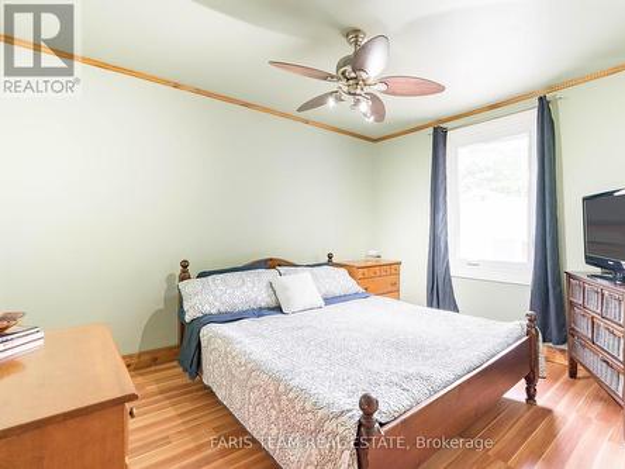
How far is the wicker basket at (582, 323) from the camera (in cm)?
255.6
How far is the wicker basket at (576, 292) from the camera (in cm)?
262.9
